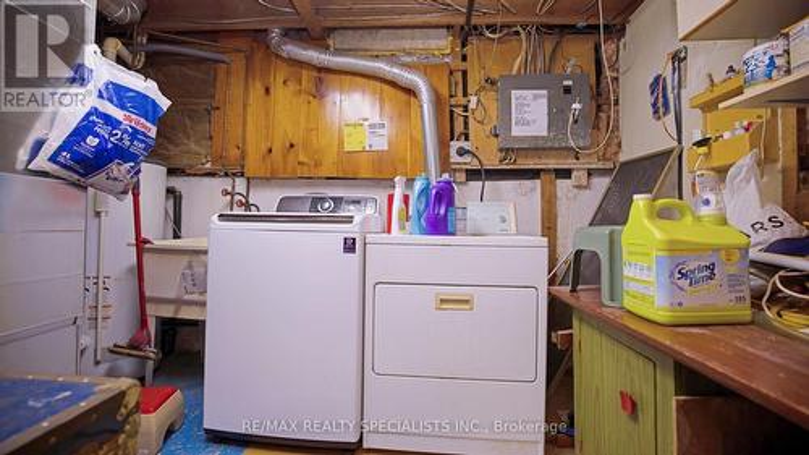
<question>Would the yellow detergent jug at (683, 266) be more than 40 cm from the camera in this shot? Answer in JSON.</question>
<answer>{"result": true}</answer>
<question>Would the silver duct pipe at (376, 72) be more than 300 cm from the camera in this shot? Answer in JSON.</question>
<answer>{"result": false}</answer>
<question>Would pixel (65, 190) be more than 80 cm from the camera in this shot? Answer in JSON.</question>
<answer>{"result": true}</answer>
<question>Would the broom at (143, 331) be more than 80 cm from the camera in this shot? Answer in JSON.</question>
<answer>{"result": true}</answer>
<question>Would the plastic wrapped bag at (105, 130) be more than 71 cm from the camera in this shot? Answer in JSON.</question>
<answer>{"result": true}</answer>
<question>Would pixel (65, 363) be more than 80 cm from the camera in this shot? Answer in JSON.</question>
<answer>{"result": true}</answer>
